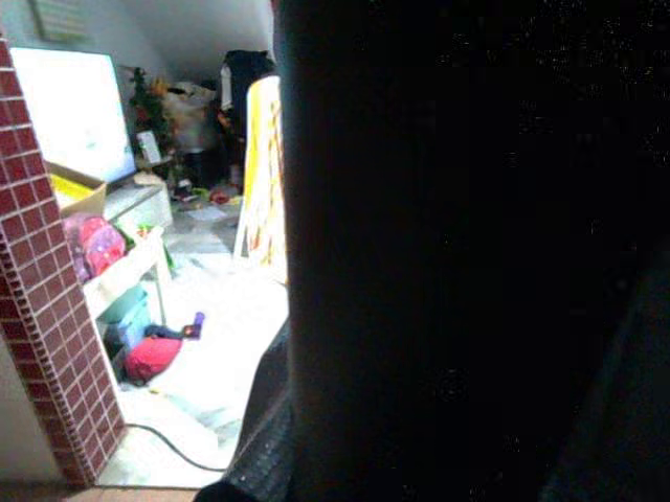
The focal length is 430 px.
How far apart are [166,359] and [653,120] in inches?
55.66

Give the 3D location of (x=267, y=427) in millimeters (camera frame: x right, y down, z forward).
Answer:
(-10, 27, 64)

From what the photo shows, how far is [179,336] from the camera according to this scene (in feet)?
4.592

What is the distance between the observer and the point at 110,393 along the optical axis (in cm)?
101.6

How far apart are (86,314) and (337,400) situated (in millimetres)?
1045

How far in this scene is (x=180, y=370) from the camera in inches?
50.66

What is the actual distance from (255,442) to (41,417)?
1056 millimetres

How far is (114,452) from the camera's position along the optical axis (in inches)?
40.48

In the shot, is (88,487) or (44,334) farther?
(88,487)

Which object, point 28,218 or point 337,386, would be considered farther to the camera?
point 28,218

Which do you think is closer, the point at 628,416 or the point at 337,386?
the point at 337,386

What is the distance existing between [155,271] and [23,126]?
0.647m

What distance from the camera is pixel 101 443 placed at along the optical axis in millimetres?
978

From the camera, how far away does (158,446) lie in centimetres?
104.1

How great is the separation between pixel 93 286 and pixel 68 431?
321 mm

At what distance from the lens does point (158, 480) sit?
0.957 m

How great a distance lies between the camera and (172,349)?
1329 millimetres

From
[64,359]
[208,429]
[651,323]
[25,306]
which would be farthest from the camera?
[208,429]

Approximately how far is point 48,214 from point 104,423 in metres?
0.502

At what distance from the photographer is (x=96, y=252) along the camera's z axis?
1.058 metres

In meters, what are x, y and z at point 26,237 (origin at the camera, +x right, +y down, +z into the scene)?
(-0.557, -0.012, 0.769)

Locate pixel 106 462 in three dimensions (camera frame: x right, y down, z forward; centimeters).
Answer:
(-53.6, 51.3, 99.6)

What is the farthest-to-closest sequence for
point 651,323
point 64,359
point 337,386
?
point 64,359 > point 651,323 > point 337,386
